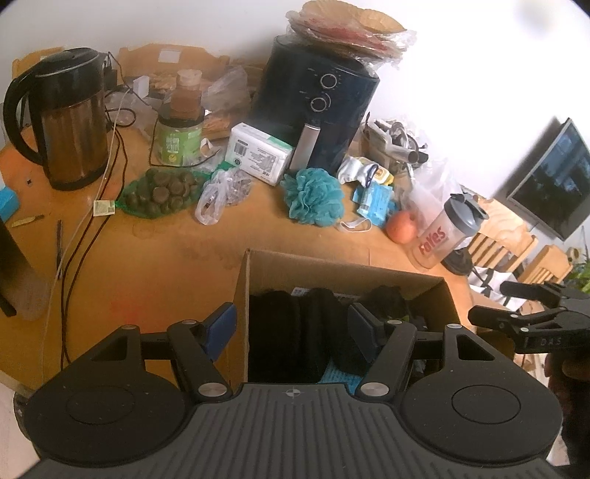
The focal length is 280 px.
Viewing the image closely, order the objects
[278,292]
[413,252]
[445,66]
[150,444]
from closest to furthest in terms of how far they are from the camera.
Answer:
[150,444]
[278,292]
[413,252]
[445,66]

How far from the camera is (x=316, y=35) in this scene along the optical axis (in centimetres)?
37.7

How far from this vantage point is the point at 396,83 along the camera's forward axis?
0.781m

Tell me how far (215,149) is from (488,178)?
47.81 inches

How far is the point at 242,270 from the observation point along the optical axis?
26.4cm

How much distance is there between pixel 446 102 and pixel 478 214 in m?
0.636

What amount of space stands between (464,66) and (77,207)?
1201mm

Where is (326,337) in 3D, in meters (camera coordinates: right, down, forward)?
(0.035, 0.096, 0.269)

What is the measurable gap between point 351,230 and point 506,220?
23.09 inches

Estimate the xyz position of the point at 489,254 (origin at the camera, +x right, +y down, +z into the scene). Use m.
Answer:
(0.713, 0.034, 0.797)

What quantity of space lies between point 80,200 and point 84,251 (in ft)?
0.413

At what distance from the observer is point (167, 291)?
37.4cm

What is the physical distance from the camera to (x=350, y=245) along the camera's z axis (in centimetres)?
55.3

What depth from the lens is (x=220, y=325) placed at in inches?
4.57

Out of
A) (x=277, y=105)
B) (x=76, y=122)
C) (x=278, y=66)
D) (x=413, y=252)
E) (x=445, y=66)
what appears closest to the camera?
(x=76, y=122)

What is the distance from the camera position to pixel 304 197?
1.615 feet

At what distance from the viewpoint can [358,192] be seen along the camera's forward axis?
65.3 centimetres

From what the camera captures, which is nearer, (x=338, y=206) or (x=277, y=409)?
(x=277, y=409)

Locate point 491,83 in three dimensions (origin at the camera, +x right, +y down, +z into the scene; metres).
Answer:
(0.764, -0.618, 0.694)

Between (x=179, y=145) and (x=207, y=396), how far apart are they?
0.533 meters

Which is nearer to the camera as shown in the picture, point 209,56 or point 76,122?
point 76,122

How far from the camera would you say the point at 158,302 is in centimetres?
36.0

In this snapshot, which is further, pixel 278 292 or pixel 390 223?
pixel 390 223
